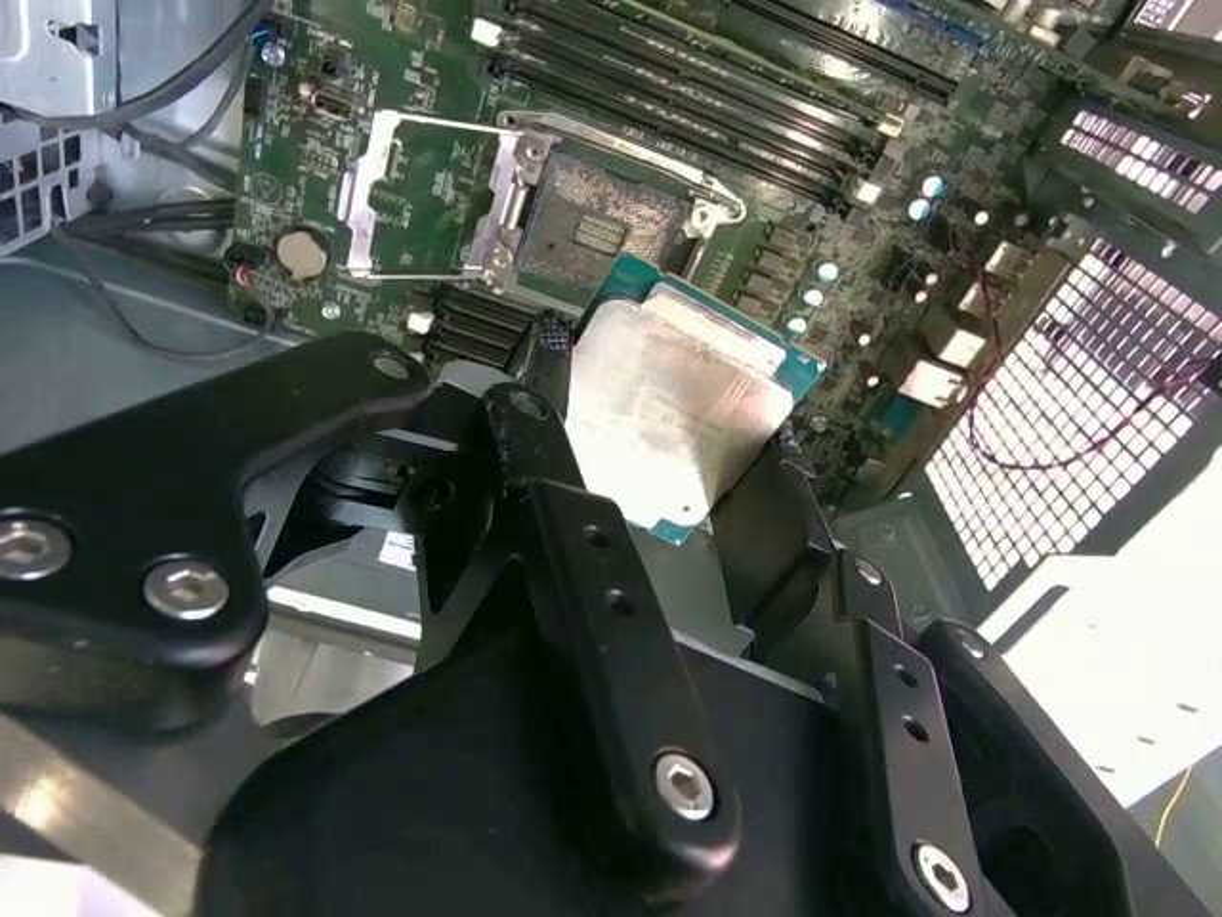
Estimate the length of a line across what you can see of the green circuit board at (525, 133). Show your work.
Physical size ≈ 27.4 cm
Opposite edges: (284, 56), (959, 272)
Size in pixels = √((959 − 284)² + (272 − 56)²) = 709 px
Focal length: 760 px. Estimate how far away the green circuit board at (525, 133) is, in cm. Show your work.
Distance = focal length × physical size / size in pixels = 760 × 27.4 / 709 = 29.4 cm
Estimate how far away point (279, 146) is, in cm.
29.2
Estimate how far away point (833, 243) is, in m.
0.309
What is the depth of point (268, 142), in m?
0.291
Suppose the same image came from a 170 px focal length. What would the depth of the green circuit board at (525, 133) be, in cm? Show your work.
Distance = focal length × physical size / size in pixels = 170 × 27.4 / 709 = 6.6 cm
